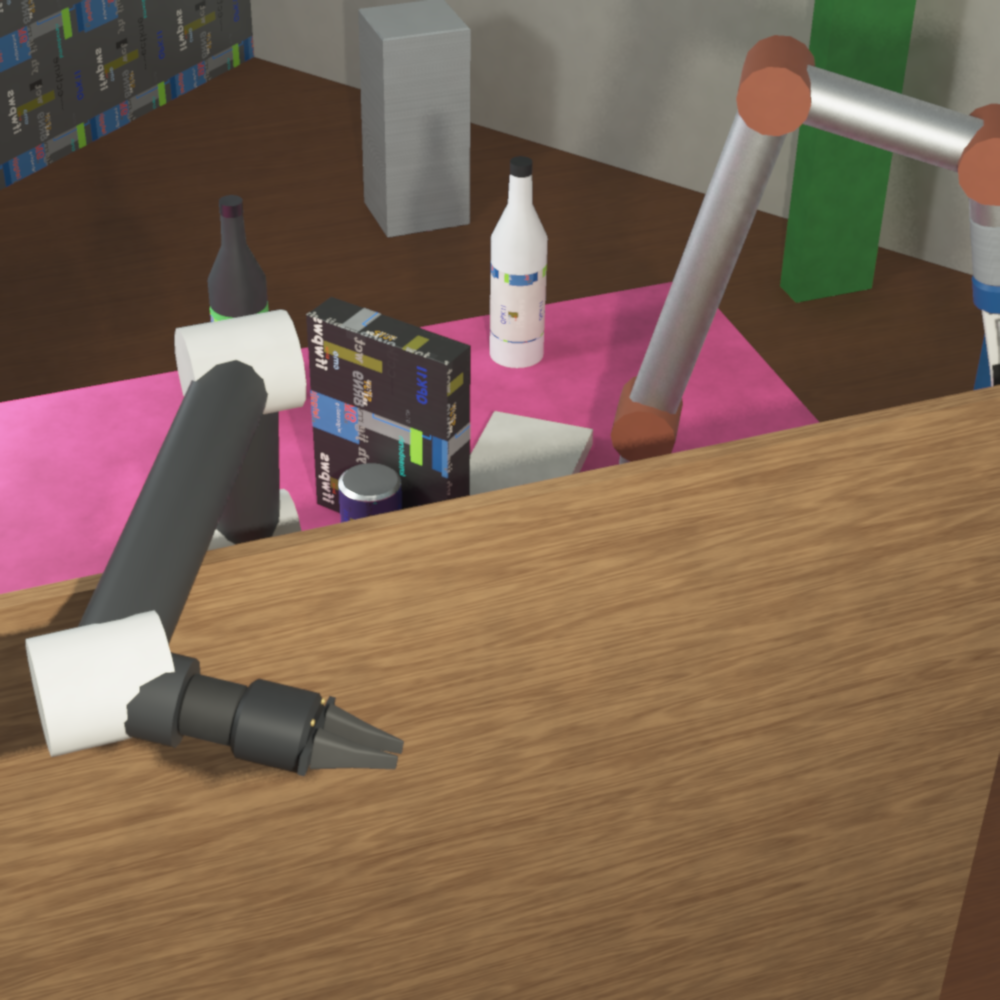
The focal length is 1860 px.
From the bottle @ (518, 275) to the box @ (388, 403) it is 0.42 meters.
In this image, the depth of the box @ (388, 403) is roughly 2.19 meters.
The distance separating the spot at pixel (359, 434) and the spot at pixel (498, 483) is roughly 0.21 meters.
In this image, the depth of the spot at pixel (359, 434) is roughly 2.25 meters.
